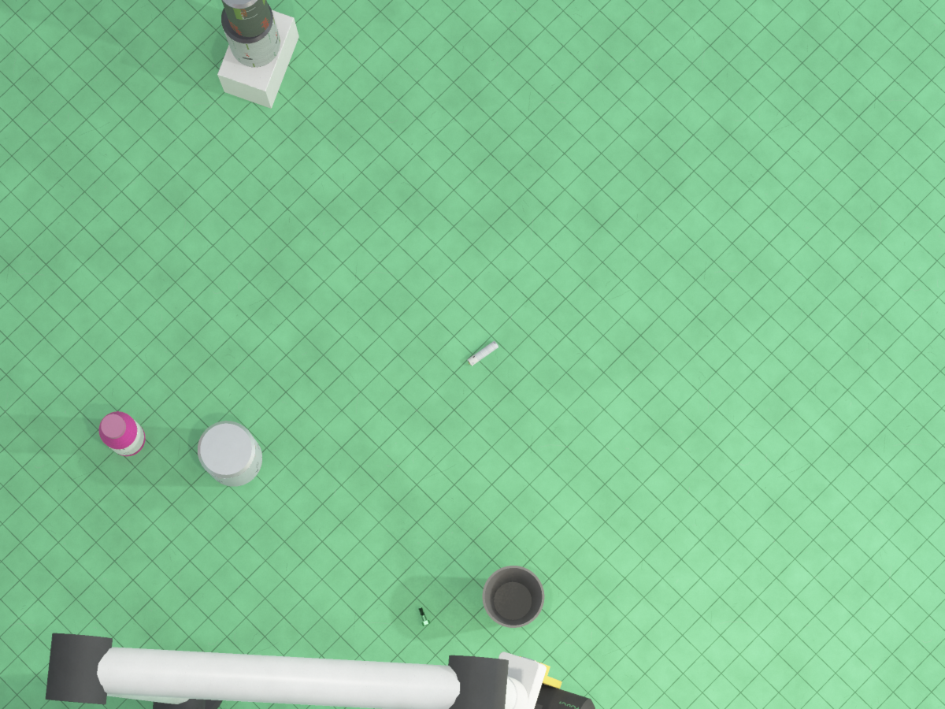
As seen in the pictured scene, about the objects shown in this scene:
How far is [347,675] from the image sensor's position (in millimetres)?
2723

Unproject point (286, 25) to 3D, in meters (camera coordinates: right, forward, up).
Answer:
(-0.245, 3.366, 0.433)

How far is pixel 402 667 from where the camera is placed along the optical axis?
8.987ft

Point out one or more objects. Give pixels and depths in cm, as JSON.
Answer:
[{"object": "bottle", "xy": [122, 433], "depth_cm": 324.9}, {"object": "battery", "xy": [483, 353], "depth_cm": 337.9}]

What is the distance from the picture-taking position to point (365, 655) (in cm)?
333.0

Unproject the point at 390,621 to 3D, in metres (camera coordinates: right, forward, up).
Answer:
(-0.107, 3.336, -0.348)

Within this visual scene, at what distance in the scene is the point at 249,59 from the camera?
10.878ft

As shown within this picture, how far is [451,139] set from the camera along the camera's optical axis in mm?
3435

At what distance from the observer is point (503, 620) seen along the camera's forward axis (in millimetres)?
3289

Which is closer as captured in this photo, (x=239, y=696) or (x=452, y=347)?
(x=239, y=696)

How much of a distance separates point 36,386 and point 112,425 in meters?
0.192

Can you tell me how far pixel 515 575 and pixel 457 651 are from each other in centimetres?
13.1

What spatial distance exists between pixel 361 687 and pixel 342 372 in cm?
74.5

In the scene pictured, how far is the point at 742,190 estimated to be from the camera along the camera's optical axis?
3421 mm

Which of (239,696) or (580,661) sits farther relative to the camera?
(580,661)

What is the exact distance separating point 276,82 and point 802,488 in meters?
0.880

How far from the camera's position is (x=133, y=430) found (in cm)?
327.9
